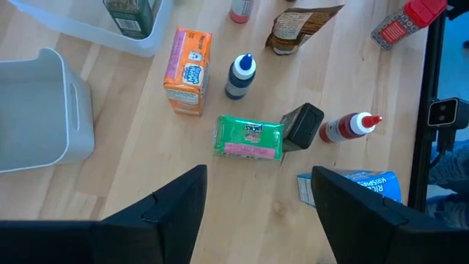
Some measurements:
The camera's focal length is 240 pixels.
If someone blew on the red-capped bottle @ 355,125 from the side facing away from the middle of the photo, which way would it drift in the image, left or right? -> Left
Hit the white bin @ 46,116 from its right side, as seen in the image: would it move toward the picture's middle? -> No
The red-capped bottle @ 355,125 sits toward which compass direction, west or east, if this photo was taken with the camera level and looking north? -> East
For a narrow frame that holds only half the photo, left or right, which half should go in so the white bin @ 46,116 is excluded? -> Right
